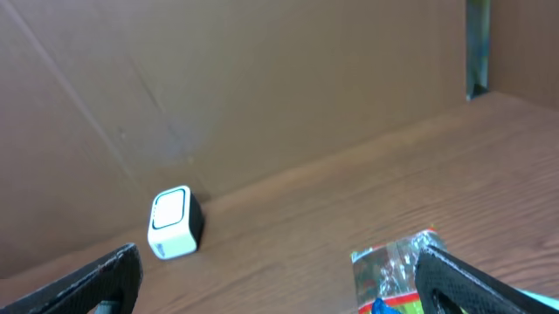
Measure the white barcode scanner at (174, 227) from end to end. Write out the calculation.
Actual size ≈ 14.3 cm
Edges: (163, 191), (183, 254)
Size in the image = √((183 − 163)² + (254 − 191)²) = 66 px
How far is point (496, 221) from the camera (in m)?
0.396
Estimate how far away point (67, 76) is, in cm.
54.4
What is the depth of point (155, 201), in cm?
60.4
